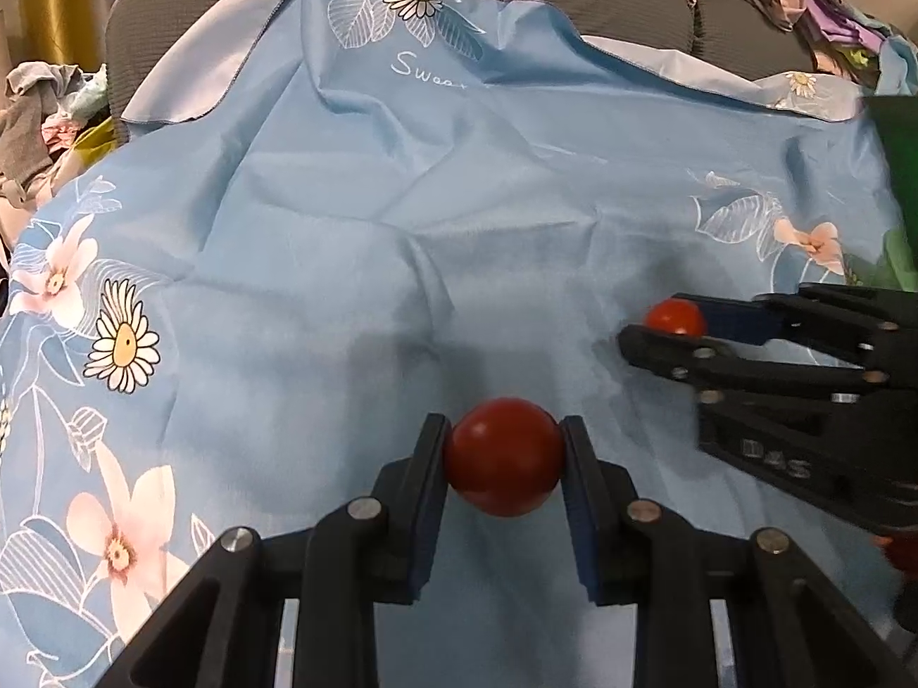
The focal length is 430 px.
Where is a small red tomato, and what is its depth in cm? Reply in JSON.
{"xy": [506, 449], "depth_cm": 9.8}
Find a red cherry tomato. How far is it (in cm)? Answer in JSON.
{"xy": [674, 315], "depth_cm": 17.7}
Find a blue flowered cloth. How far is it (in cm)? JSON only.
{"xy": [424, 204], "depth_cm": 23.7}
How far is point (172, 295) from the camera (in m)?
0.167
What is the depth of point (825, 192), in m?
0.424
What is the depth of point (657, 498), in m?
0.175
